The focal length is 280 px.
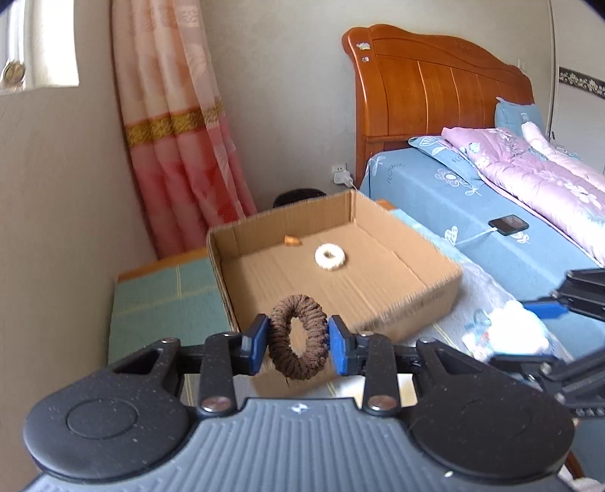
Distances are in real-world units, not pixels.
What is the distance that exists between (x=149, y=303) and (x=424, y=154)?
1.233 metres

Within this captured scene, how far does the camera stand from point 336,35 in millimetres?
984

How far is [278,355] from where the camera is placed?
12.7 cm

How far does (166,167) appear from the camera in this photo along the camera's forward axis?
702 mm

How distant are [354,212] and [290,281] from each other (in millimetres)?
179

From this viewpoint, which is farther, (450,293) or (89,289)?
(89,289)

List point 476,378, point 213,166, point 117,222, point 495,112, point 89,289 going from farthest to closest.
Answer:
point 495,112
point 213,166
point 117,222
point 89,289
point 476,378

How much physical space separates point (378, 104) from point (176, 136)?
85.0 cm

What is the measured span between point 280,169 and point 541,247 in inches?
43.45

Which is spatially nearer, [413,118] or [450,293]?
[450,293]

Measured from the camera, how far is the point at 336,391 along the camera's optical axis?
0.856 feet

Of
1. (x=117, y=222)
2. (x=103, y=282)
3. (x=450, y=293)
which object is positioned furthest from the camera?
(x=117, y=222)

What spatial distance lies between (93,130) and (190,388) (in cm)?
51.5

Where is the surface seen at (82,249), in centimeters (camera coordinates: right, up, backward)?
(-32.0, 0.7, -32.6)

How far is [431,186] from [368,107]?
450 mm

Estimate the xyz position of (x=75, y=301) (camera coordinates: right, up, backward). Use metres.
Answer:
(-0.285, -0.060, -0.272)

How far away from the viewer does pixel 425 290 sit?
25.6 cm

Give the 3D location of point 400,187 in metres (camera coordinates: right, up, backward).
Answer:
(0.389, 0.258, -1.014)

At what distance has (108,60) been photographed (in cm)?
47.4

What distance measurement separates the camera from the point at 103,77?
45.6 cm

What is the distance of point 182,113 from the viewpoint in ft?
2.139

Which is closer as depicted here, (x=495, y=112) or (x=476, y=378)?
(x=476, y=378)

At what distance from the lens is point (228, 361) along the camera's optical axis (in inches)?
3.21
